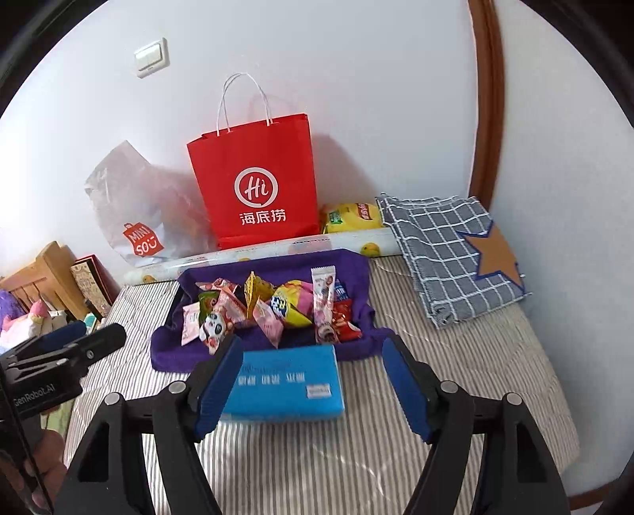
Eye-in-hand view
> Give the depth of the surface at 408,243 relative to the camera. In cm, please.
41.0 cm, roughly.
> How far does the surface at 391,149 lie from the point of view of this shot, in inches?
It's 20.1 in away.
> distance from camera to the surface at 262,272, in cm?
I'd say 47.1 cm.
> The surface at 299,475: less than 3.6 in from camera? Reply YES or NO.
NO
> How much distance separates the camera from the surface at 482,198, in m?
Depth: 0.545 m.
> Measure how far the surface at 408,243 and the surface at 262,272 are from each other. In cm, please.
Best guess: 27.9 cm.
